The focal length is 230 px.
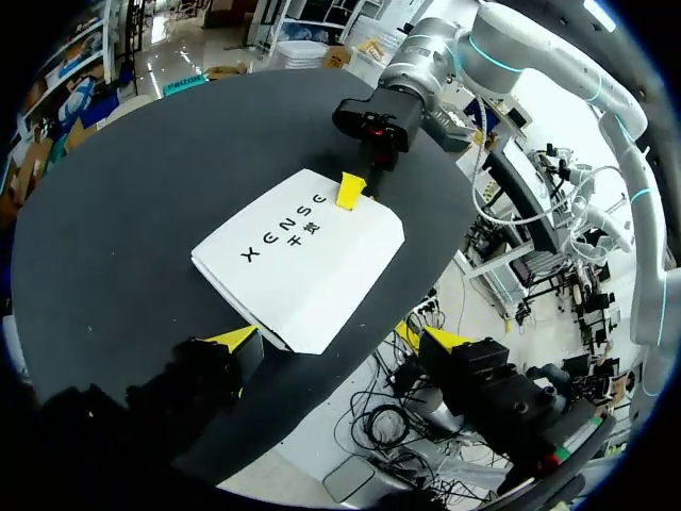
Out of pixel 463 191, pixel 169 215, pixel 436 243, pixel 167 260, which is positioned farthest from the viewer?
pixel 463 191

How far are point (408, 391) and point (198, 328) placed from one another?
3.344ft

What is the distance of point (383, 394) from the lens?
2.829ft

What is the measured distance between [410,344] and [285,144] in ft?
3.55

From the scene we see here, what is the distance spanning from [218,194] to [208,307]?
16.0 cm

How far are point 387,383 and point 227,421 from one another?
898mm

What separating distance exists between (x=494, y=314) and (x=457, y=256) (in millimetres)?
658

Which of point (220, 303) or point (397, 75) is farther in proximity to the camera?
point (397, 75)

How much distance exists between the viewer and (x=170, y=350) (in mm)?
184

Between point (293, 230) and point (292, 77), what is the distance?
550mm

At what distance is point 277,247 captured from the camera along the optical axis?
21.2 cm

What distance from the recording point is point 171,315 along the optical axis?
0.20 meters

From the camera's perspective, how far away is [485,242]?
1.62 meters

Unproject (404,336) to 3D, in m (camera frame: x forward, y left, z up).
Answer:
(1.078, -0.325, -0.450)

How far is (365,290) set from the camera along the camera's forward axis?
0.736 ft

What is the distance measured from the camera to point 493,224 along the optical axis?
5.785ft

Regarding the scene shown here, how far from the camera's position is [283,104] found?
0.41 m

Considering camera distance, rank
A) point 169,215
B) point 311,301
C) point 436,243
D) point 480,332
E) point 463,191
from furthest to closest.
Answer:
point 480,332
point 463,191
point 436,243
point 169,215
point 311,301

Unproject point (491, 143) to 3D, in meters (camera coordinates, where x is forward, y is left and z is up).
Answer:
(2.977, -2.607, 1.881)

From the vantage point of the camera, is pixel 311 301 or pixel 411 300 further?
pixel 411 300

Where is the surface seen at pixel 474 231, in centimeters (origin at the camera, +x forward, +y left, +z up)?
(163.8, -109.4, 15.7)

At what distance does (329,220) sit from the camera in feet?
0.78

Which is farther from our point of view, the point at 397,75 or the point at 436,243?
the point at 436,243
